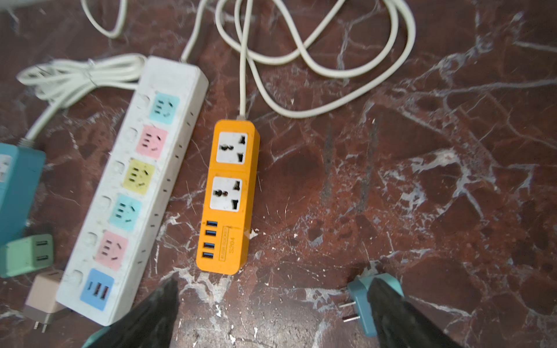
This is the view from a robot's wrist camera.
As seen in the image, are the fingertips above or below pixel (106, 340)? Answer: Above.
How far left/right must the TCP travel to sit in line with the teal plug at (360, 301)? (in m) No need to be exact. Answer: 0.09 m right.
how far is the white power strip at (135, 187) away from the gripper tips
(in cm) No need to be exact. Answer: 22 cm.
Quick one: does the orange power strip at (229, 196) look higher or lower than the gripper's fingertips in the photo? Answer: Higher.
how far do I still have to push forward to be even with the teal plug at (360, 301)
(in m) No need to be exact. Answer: 0.06 m.
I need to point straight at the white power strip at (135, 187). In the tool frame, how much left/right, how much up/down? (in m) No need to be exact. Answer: 0.16 m left and 0.03 m down.
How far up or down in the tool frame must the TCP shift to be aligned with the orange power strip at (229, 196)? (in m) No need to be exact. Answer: 0.03 m down.
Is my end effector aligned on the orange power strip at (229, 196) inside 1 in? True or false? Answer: False.
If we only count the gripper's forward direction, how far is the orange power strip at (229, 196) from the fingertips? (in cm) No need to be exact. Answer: 13 cm.
